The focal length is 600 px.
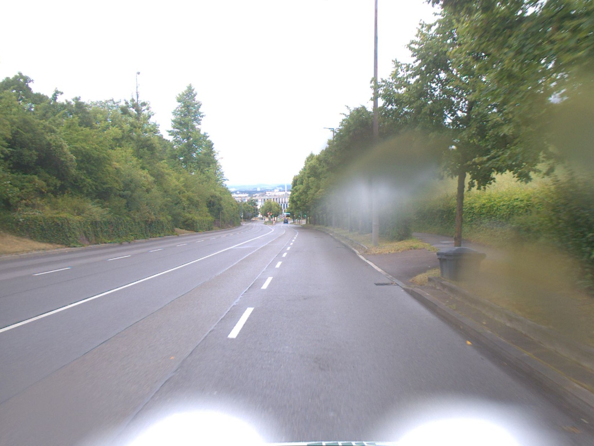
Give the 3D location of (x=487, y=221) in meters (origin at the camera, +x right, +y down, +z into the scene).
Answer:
(8.18, -0.05, 25.40)

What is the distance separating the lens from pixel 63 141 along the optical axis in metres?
31.0

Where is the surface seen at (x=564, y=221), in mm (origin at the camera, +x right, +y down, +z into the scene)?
(4211, -17, 9251)

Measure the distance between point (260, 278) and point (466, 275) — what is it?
6.00 metres

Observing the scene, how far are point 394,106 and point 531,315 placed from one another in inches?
344

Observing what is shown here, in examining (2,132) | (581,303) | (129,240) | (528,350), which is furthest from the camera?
(129,240)

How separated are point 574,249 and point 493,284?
2151mm

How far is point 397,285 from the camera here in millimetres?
14450

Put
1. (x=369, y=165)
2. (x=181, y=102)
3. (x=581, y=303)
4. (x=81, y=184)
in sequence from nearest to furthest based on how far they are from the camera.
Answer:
(x=581, y=303) → (x=369, y=165) → (x=81, y=184) → (x=181, y=102)

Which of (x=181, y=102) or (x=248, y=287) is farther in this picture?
(x=181, y=102)

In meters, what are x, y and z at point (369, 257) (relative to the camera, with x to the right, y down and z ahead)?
(2.99, 1.35, 24.74)

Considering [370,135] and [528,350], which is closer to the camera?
[528,350]

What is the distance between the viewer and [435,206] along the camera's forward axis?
36.3 meters

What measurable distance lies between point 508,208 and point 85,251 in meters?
19.1

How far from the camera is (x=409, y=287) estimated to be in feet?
44.0

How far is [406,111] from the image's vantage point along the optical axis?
15772 millimetres

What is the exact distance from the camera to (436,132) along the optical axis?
45.0ft

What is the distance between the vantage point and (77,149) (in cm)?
3289

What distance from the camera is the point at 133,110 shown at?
5675 centimetres

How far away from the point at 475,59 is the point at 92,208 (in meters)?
27.5

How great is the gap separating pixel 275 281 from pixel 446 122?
19.0 feet

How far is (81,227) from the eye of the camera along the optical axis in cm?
3072

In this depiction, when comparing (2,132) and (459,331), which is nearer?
(459,331)
